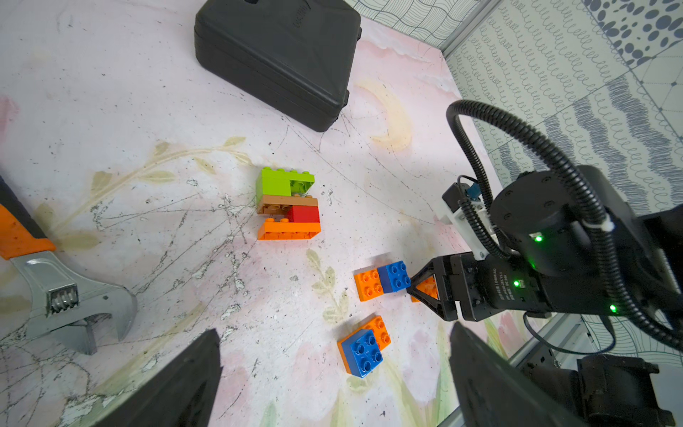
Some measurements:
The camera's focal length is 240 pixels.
1. How far should you strafe to line up with the orange-handled adjustable wrench (inches)? No need to be exact. Return JSON. Count right as positive.
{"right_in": -8}
2. Which way is the black plastic case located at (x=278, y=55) from the gripper, left or right? Return JSON.
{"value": "left"}
3. need the TCP aimed at the black plastic case, camera frame up or down? Return JSON.
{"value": "up"}
4. How much reach is still needed along the approach axis to get level with the black plastic case (inches)? No need to be exact. Return JSON.
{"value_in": 11}
5. What's the camera depth reading for the orange-handled adjustable wrench (inches)? No need to be exact. Return JSON.
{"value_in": 7}
